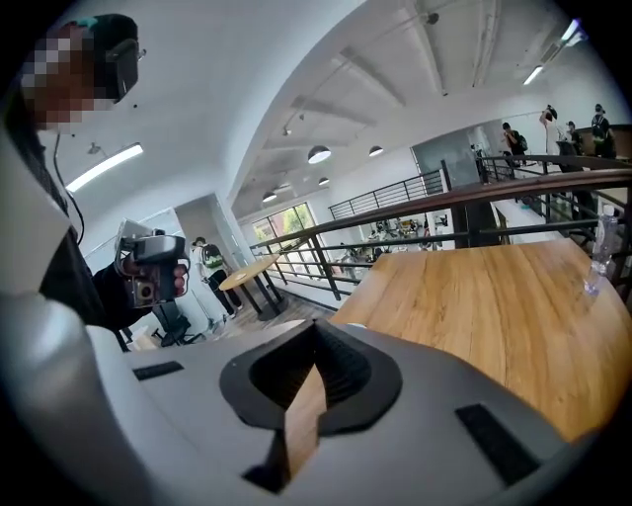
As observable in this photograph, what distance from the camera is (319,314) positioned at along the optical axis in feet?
5.29

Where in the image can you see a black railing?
[463, 203]

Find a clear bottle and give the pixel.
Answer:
(598, 258)
